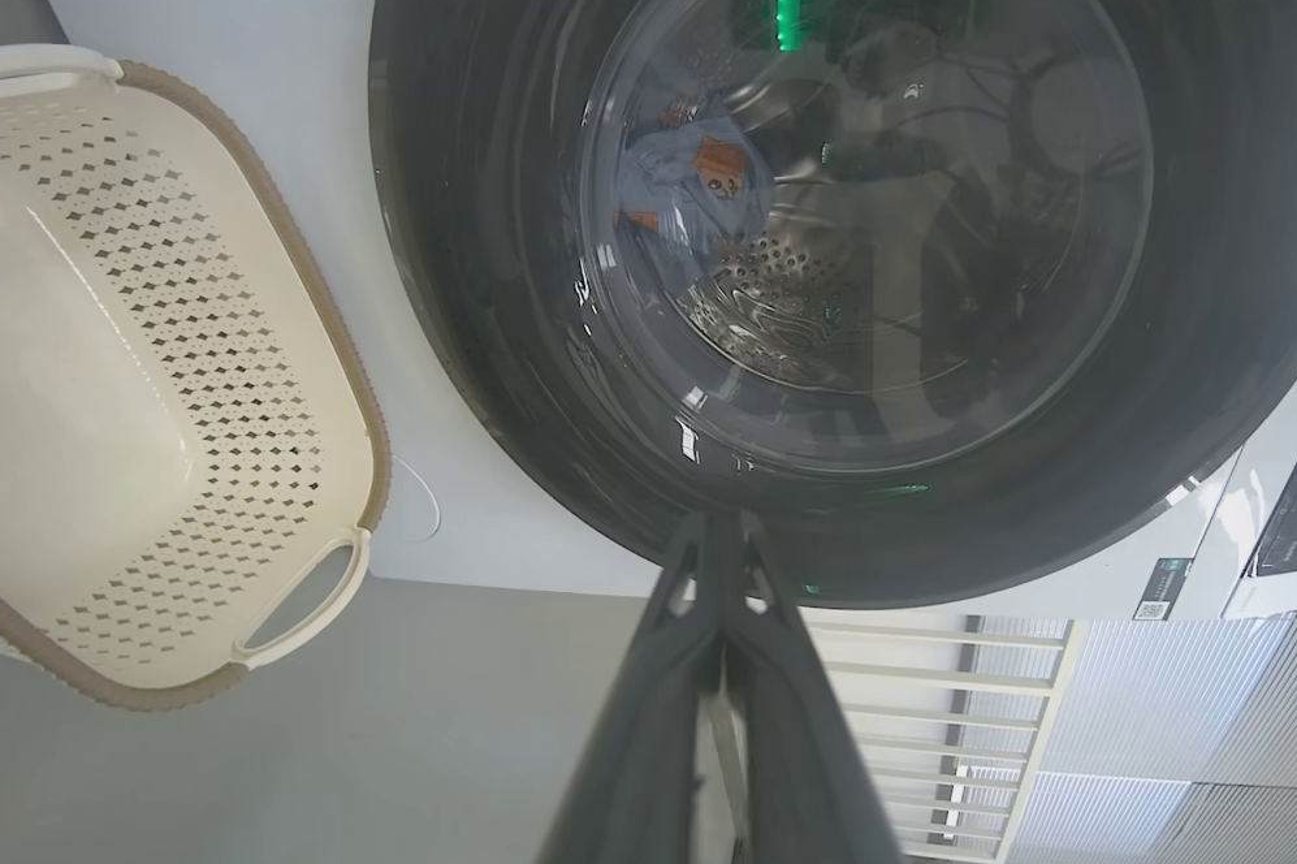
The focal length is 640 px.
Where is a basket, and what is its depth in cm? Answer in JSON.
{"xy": [146, 431], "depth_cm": 39.2}
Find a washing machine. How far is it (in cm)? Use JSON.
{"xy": [967, 329], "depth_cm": 37.1}
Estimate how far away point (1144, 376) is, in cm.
31.8
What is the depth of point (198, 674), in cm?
30.8
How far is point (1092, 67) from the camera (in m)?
0.276
